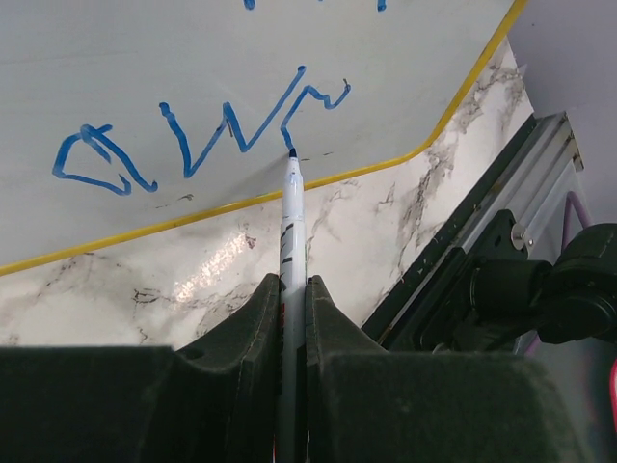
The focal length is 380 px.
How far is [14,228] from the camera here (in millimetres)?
132

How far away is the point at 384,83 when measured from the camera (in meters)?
0.15

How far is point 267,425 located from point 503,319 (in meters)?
0.30

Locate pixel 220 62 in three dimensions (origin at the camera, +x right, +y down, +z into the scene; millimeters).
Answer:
(-26, -50, 108)

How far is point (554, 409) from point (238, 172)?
142 mm

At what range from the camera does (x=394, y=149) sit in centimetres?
19.6

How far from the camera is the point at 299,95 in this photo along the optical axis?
0.436 feet

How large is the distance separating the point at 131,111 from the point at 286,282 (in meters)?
0.07

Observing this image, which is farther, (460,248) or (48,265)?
(460,248)

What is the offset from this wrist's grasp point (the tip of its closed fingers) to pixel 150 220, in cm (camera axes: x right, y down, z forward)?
(-6.2, -2.6, 1.2)

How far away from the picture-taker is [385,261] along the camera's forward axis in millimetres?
306

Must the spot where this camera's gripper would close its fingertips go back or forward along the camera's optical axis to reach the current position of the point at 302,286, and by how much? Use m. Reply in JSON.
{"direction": "back", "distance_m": 0.018}

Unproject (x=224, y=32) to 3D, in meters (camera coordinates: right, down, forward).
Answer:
(-0.023, -0.054, 0.100)

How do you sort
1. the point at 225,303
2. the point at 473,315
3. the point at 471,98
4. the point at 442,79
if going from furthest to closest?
the point at 471,98, the point at 473,315, the point at 225,303, the point at 442,79

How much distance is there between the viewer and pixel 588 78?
0.47 meters

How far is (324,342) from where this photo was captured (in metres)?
0.08

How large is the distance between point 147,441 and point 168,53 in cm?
9.6

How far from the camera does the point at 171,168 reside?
13.9 centimetres

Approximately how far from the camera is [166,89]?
10.8cm

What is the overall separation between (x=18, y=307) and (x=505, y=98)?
1.595 ft

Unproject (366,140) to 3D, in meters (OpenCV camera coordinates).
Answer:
(0.026, -0.045, 0.177)

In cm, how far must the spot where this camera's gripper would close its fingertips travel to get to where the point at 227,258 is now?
9.1

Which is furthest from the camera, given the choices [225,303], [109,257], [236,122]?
[225,303]

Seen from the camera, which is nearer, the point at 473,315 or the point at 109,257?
the point at 109,257

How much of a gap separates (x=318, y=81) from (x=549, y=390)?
0.12 m

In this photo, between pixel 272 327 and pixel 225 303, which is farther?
pixel 225 303

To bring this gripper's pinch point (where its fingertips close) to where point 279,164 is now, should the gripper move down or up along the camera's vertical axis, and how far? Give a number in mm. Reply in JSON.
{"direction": "up", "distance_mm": 50}
